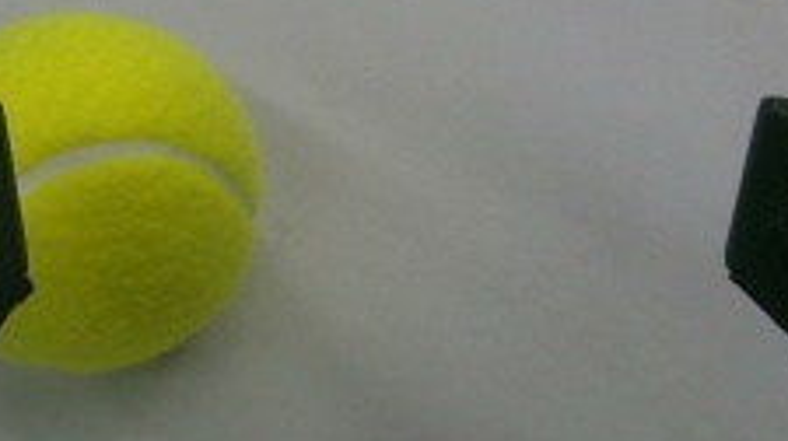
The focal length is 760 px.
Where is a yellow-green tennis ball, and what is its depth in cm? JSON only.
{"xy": [127, 124], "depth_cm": 12.0}
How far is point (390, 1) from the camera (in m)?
0.22
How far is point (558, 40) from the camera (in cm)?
21.1
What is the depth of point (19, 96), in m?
0.12
